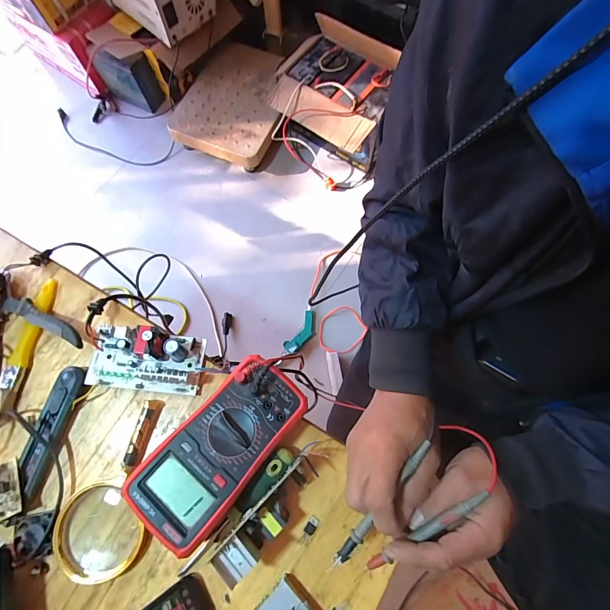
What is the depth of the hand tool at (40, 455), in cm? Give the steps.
Edges: (84, 368), (22, 506)
Actual size parallel to the image plane ≈ 16.5 cm
Size in pixels = √((84 − 22)² + (506 − 368)²) = 151 px
Focal length ≈ 350 px
Depth = focal length × actual size / size in pixels = 350 × 16.5 / 151 = 38.2 cm
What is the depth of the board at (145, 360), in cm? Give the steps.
Edges: (94, 352), (204, 364)
Actual size parallel to the image plane ≈ 12.5 cm
Size in pixels = √((204 − 94)² + (364 − 352)²) = 111 px
Depth = focal length × actual size / size in pixels = 350 × 12.5 / 111 = 39.4 cm
